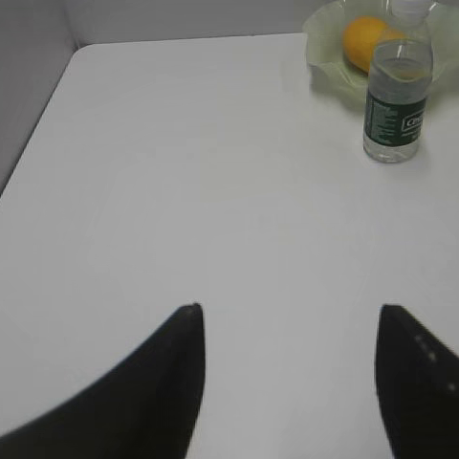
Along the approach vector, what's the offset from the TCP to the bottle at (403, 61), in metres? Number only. 0.343
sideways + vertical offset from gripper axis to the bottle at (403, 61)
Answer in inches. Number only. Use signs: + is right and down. (+4.2, -1.9)
